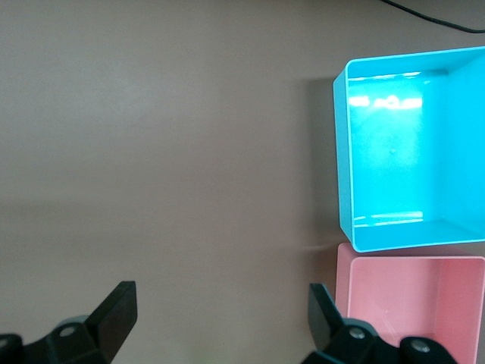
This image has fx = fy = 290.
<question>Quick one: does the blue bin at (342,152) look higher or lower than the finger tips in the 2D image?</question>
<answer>Higher.</answer>
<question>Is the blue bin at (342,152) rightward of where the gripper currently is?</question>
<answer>Yes.</answer>
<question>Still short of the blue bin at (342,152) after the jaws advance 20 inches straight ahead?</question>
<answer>No.</answer>
